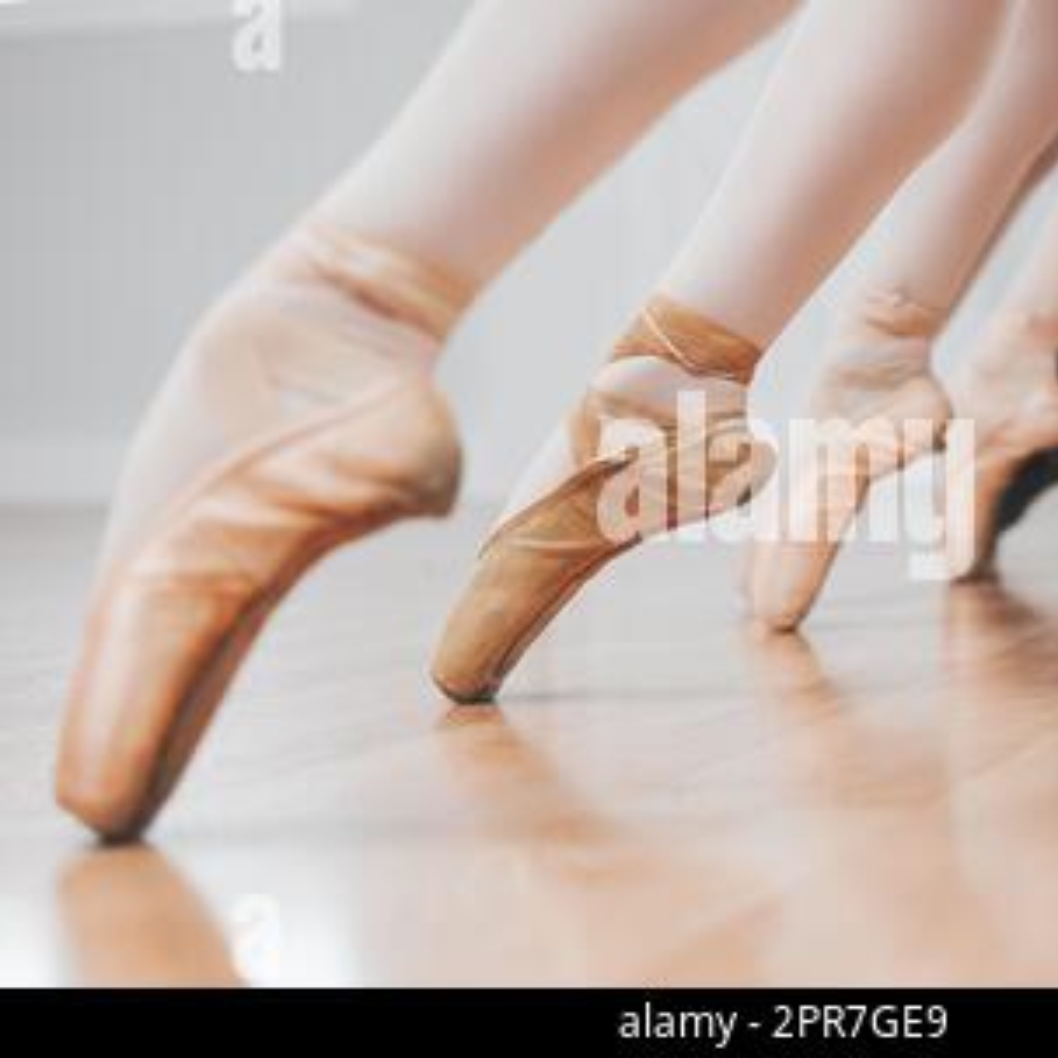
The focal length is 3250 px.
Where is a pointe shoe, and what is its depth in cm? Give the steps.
Position in the image: (253, 539)
Edge pixels: (71, 811), (427, 274)
Apparent size = √((427 - 71)² + (811 - 274)²) = 644 px
True size ≈ 25.0 cm
Distance = focal length × true size / apparent size = 3250 × 25.0 / 644 = 126.2 cm
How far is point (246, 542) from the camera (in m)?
1.259
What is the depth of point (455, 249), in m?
1.304
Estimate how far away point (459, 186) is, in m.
1.300
